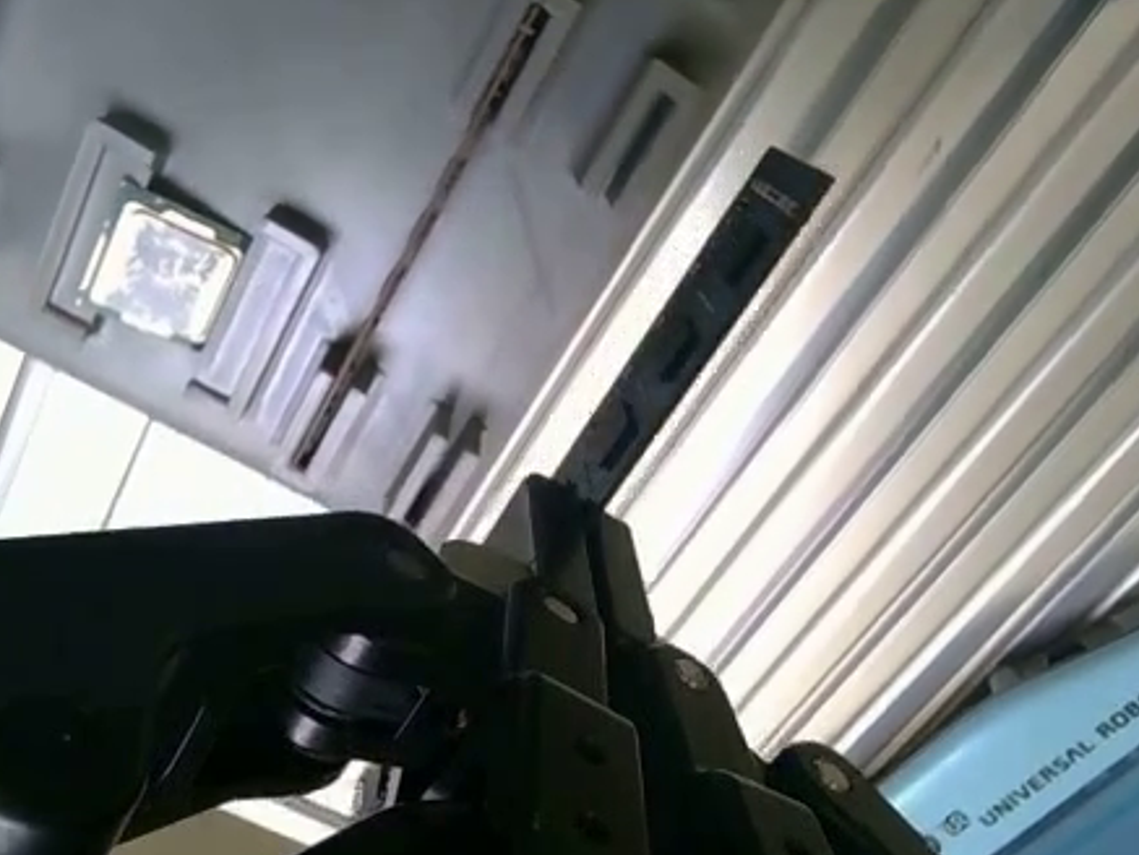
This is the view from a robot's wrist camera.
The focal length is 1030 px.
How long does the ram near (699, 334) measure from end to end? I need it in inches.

The span of the ram near (699, 334) along its longest direction is 2.2 in.

